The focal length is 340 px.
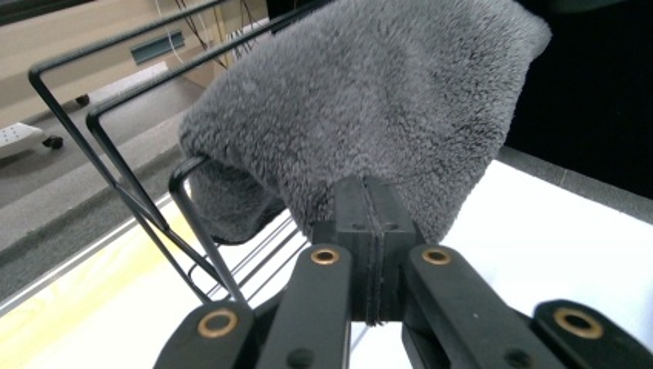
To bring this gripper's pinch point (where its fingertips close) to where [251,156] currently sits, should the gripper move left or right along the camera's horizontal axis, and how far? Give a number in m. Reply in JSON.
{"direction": "left", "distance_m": 0.039}

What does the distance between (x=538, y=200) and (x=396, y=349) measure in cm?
27.3

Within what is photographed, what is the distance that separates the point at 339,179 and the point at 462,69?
0.08m

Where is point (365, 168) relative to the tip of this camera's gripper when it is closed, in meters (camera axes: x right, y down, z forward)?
(0.005, -0.014, 0.014)

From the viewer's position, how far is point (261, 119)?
12.9cm

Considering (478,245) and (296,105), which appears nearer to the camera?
(296,105)

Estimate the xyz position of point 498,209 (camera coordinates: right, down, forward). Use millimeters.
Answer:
(215, 32, 419)

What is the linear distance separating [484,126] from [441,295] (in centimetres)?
10.6

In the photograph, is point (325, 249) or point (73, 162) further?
point (73, 162)

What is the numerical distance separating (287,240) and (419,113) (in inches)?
11.04

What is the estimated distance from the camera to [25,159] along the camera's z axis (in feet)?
4.62

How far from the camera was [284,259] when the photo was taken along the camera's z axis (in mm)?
376

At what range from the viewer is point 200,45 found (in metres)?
1.41

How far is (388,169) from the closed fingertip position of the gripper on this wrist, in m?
0.03

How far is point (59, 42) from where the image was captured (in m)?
1.04

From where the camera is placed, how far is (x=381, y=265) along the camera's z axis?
80mm

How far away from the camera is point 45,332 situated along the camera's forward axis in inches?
13.41

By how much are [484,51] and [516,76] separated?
0.02 meters

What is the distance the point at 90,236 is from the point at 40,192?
0.34 meters

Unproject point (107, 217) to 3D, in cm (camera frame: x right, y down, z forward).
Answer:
(-79.6, 11.9, 120.2)

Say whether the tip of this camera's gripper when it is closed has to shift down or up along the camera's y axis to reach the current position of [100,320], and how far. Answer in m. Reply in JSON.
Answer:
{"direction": "down", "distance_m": 0.128}

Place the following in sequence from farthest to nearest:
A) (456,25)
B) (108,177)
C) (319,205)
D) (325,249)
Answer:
(108,177) → (456,25) → (319,205) → (325,249)

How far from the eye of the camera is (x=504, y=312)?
0.176 feet

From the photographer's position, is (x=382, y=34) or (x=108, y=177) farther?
(x=108, y=177)

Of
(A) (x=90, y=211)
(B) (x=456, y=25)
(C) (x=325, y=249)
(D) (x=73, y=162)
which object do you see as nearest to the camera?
(C) (x=325, y=249)

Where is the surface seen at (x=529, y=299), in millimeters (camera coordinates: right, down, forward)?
(207, 117, 340)

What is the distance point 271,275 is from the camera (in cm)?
36.1
